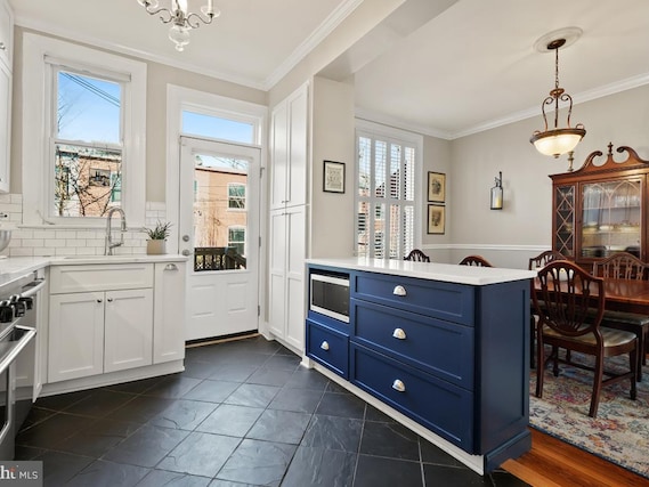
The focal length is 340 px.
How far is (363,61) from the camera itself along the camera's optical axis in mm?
2692

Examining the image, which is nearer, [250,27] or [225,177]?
[250,27]

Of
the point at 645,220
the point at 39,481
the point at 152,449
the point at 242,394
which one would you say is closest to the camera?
the point at 39,481

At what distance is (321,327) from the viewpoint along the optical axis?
272 cm

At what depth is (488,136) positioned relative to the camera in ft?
16.8

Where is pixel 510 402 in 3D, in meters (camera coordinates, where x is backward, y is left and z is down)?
(-1.73, -0.94, 0.80)

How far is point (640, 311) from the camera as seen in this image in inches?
83.0

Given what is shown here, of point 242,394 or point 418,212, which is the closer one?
point 242,394

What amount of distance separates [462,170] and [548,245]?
5.81 feet

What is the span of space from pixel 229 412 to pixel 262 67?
315 centimetres

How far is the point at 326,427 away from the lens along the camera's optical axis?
6.55 feet

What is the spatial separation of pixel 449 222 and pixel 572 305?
3629mm

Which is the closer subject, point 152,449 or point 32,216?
point 152,449

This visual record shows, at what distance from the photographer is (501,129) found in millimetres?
4966

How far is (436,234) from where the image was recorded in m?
5.57

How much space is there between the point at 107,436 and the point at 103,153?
2396 mm

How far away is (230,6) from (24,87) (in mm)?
1788

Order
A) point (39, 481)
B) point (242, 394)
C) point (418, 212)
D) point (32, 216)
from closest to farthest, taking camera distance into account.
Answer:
1. point (39, 481)
2. point (242, 394)
3. point (32, 216)
4. point (418, 212)

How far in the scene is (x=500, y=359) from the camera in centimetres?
167

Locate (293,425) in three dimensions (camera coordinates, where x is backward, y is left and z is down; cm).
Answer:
(-201, 18, 106)

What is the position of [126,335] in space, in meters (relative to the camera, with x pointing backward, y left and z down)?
(-2.57, 1.48, 0.69)

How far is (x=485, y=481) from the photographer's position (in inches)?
60.8

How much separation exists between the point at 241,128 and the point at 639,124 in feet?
14.1
